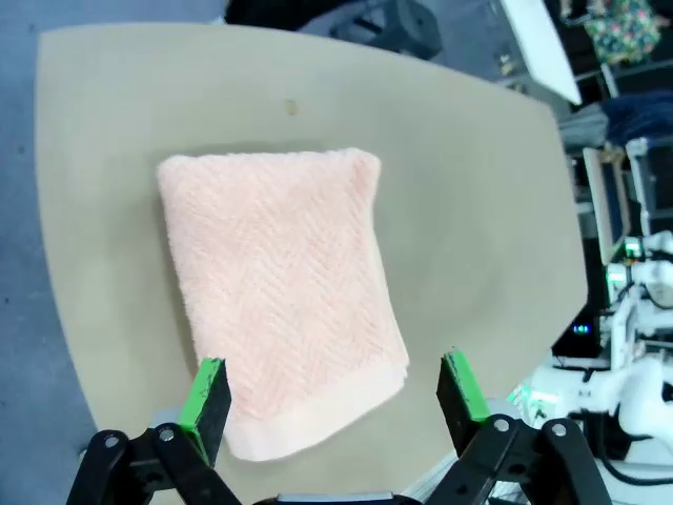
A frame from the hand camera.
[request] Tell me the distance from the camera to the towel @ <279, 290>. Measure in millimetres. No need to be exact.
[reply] 294mm
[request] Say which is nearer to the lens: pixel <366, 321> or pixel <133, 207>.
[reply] pixel <133, 207>
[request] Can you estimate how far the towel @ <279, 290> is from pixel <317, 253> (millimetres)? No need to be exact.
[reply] 48mm
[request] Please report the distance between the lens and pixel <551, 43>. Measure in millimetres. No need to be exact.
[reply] 1161mm
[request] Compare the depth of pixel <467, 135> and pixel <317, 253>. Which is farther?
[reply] pixel <467, 135>
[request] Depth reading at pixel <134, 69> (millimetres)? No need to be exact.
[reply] 283mm
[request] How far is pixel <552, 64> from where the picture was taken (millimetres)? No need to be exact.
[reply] 1100mm
